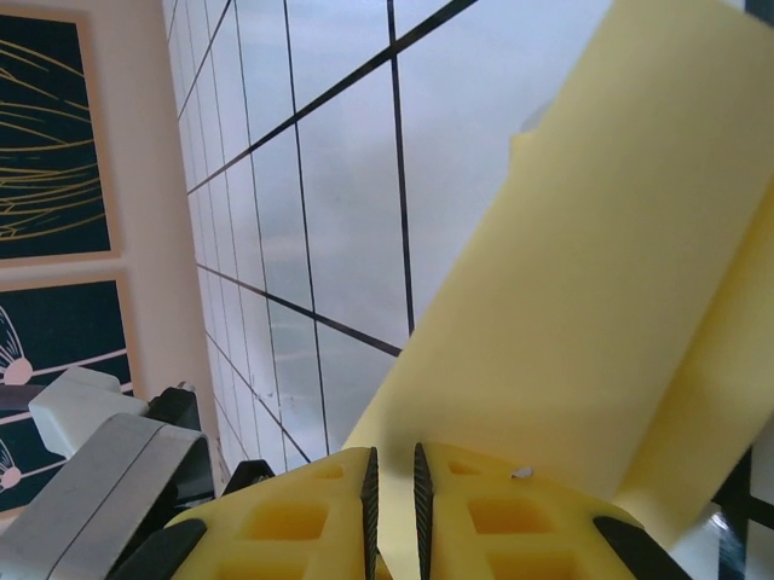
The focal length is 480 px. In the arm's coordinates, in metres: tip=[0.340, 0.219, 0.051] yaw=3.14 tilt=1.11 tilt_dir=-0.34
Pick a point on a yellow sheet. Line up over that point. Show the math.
Yellow sheet: pixel (544, 353)
Spot straight below the gripper: (403, 469)
Error right in the image ≈ 0.022 m
Error up in the image ≈ 0.026 m
Image right, in the arm's axes = (cos(yaw), sin(yaw)) = (cos(3.14), sin(3.14)) = (-1.000, 0.002)
Image up, in the arm's axes = (-sin(yaw), cos(yaw)) = (-0.002, -1.000)
Move = error right × image right + error up × image up = 0.022 × (-1.000, 0.002) + 0.026 × (-0.002, -1.000) = (-0.022, -0.026) m
New position = tip + move = (0.340, 0.219) + (-0.022, -0.026) = (0.318, 0.193) m
Distance to move = √((-0.022)² + (-0.026)²) = 0.034 m
Lined up before the move (within 0.02 m)? 0.034 ≥ 0.02, so no
